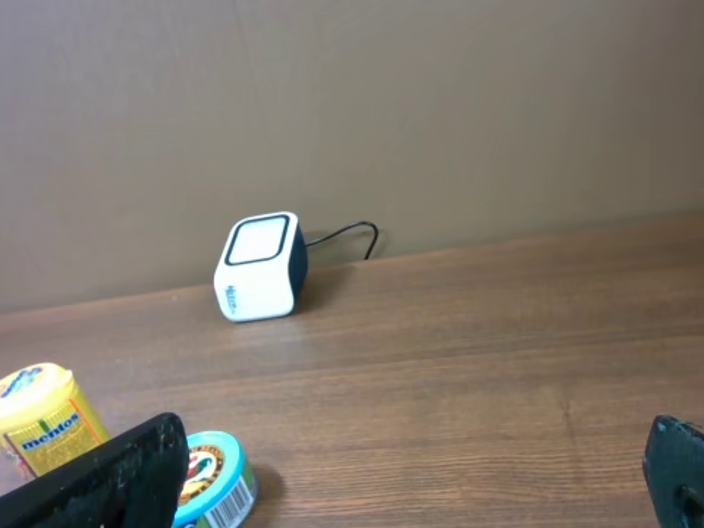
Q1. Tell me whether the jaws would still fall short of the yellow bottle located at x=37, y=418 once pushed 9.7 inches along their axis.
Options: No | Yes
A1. No

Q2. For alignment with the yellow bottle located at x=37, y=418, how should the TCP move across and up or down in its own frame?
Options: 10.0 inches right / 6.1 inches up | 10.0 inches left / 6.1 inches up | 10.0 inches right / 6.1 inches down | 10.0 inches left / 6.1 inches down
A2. 10.0 inches left / 6.1 inches down

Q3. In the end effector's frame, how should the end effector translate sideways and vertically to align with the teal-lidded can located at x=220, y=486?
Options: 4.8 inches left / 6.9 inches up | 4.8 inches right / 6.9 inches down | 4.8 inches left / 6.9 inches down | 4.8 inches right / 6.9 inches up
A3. 4.8 inches left / 6.9 inches down

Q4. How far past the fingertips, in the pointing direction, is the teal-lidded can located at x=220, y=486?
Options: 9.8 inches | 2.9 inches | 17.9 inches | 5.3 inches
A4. 5.3 inches

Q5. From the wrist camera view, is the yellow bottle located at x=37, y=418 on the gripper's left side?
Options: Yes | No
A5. Yes

